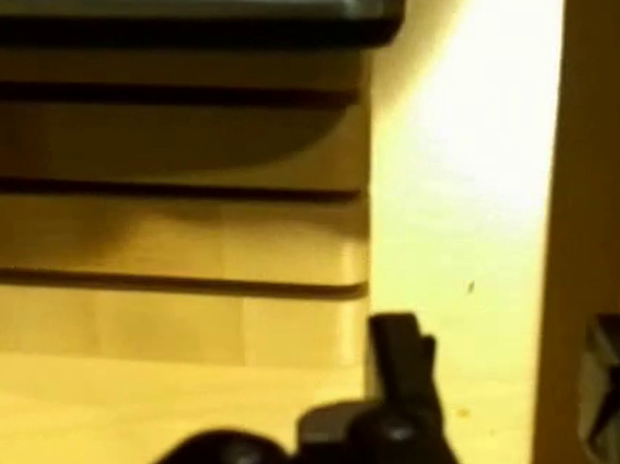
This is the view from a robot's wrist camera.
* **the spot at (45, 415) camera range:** 29.4 cm.
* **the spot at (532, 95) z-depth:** 27.5 cm.
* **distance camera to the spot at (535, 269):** 28.9 cm.
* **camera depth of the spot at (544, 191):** 28.2 cm.
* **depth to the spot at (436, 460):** 12.0 cm.
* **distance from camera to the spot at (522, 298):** 29.1 cm.
